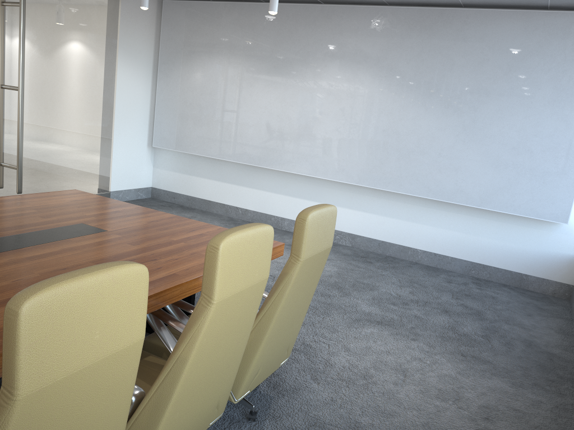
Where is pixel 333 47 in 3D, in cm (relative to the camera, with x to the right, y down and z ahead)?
(67, -241, 713)

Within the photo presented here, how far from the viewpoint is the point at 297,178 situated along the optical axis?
7.89 metres

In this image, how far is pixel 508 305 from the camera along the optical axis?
5849 millimetres

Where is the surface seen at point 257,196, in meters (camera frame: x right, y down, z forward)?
(-0.49, -0.30, 8.26)

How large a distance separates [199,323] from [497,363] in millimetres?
3334

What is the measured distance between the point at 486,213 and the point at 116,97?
19.5ft

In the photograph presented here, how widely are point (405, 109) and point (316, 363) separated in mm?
4124

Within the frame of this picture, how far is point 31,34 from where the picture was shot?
6573 mm

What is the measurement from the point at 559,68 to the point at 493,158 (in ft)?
4.16

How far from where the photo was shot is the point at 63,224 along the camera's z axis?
3.58 metres

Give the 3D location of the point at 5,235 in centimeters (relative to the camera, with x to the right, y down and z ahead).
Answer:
(-179, 13, 317)

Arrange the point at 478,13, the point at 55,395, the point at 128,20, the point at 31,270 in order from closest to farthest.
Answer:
the point at 55,395
the point at 31,270
the point at 478,13
the point at 128,20

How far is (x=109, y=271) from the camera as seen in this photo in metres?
1.38

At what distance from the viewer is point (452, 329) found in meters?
4.91

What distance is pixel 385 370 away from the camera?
3919mm

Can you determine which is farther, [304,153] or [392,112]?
[304,153]

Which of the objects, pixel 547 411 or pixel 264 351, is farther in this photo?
pixel 547 411

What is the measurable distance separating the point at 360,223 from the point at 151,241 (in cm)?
455

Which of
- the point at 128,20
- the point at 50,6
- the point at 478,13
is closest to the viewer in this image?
the point at 478,13

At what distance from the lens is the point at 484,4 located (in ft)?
20.5

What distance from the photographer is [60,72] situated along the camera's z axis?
7077 mm

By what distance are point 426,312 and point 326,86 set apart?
11.9ft

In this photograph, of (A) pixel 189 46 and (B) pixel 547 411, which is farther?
(A) pixel 189 46
